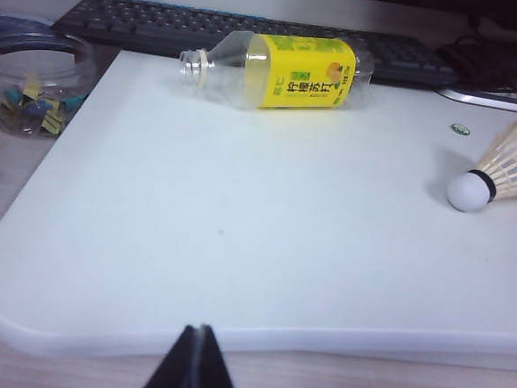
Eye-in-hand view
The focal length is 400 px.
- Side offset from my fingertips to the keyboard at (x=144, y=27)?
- The off-center distance of the keyboard from the gripper centerline is 98 mm to the left.
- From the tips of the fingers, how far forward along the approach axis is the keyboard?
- In the gripper's forward direction, the gap from the tips to the keyboard measures 397 mm.
